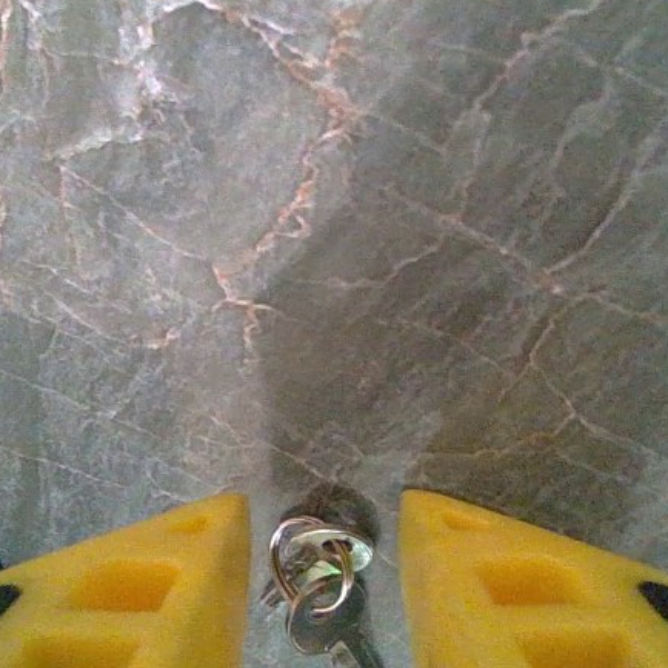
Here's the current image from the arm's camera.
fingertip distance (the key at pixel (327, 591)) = 1.4 cm.
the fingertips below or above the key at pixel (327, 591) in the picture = Above.
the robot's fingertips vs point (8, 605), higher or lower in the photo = Higher.
